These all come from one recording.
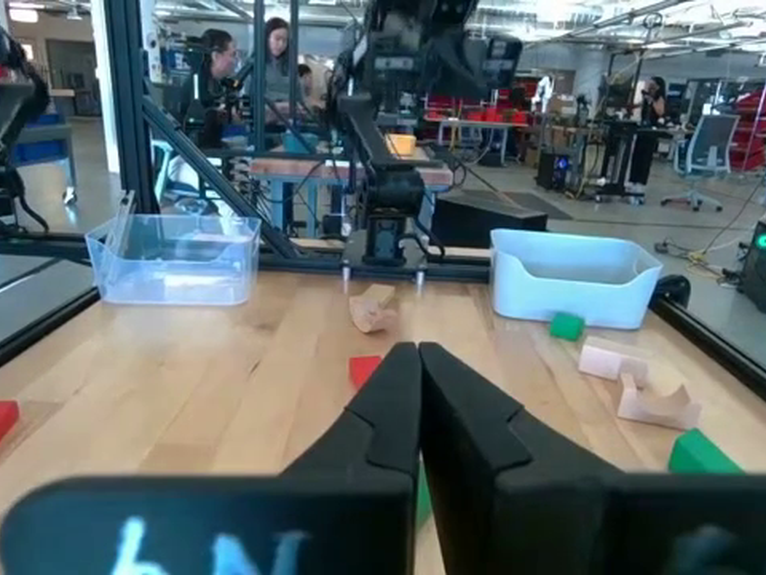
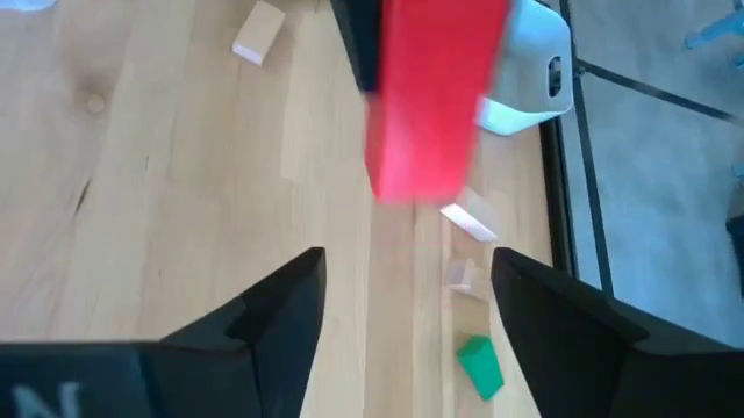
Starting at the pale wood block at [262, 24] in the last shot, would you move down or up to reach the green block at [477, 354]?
Down.
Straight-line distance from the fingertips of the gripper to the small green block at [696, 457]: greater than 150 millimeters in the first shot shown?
Yes.
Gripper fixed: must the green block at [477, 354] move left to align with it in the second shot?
Yes.
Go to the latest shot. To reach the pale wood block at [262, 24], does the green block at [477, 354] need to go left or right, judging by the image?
Left.
